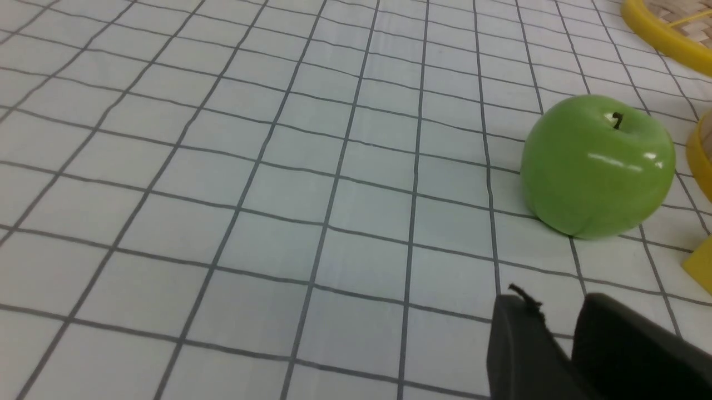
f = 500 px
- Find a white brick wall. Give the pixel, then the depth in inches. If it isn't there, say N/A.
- N/A
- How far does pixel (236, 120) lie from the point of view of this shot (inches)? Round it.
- 12in
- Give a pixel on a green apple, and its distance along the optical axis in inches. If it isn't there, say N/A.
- (598, 165), 10in
